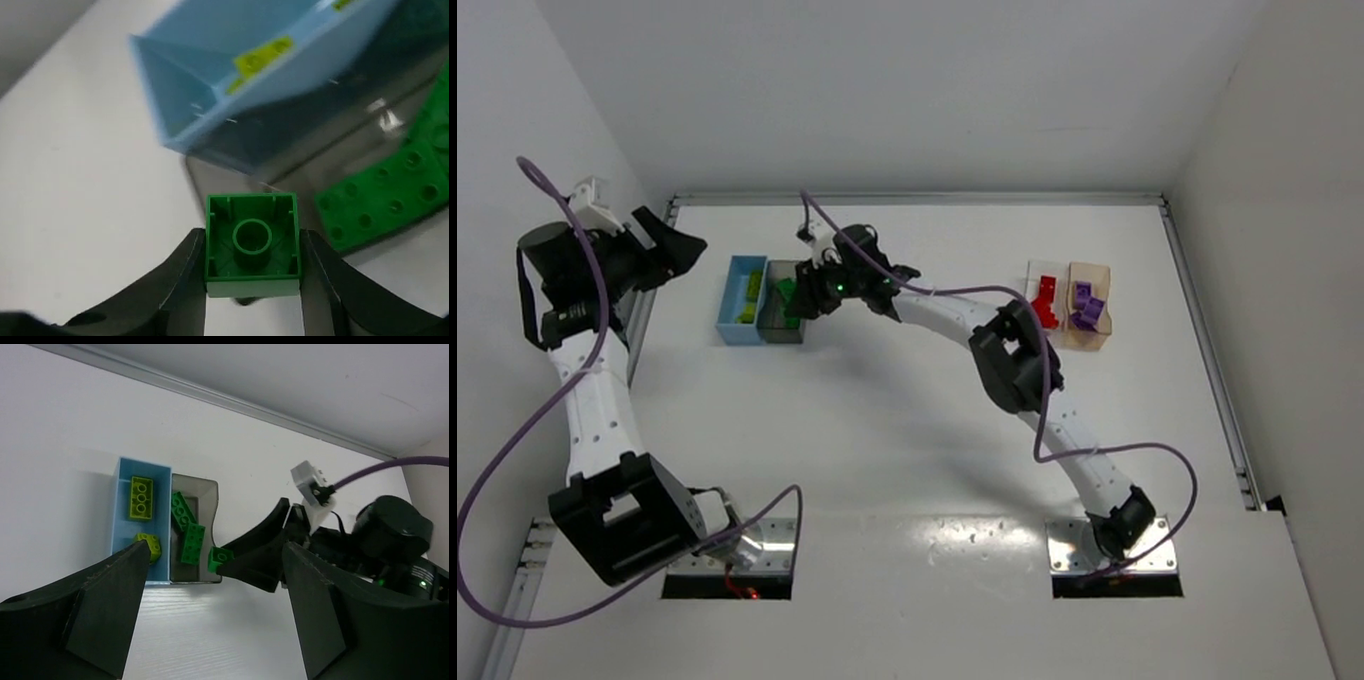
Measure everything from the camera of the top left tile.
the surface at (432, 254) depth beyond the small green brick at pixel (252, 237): 4.4 centimeters
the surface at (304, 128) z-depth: 23.1 centimeters
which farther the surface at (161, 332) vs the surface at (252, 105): The surface at (252, 105)
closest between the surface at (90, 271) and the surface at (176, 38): The surface at (176, 38)
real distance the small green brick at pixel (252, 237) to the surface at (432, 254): 10.0 centimeters
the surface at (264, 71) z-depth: 18.1 centimeters
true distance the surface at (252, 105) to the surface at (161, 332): 13.9 centimeters
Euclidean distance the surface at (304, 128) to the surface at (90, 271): 19.3 centimeters
